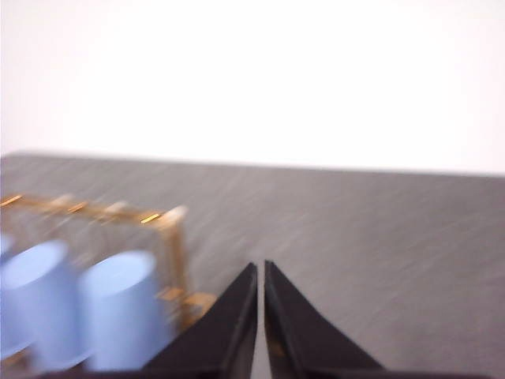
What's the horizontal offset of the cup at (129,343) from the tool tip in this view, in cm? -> 9.6 centimeters left
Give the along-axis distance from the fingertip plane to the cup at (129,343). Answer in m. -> 0.100 meters
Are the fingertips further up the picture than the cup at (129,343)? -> yes
